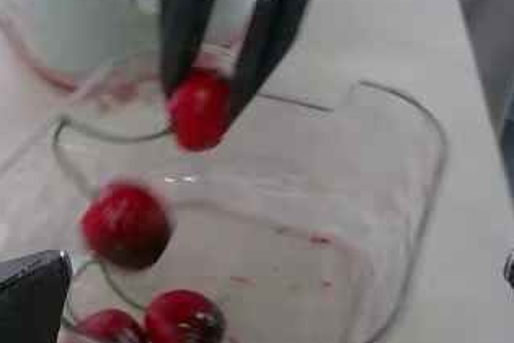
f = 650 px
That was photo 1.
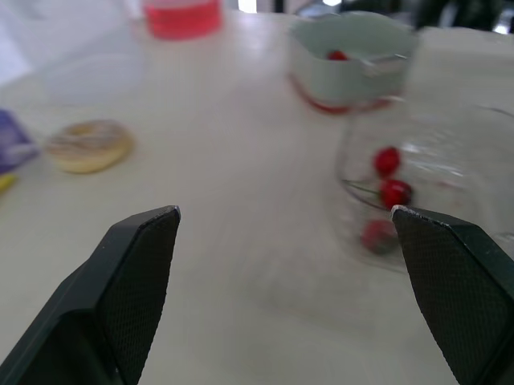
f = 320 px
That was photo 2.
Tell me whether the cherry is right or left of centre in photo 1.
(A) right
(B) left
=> (B) left
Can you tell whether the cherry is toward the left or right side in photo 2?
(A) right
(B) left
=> (A) right
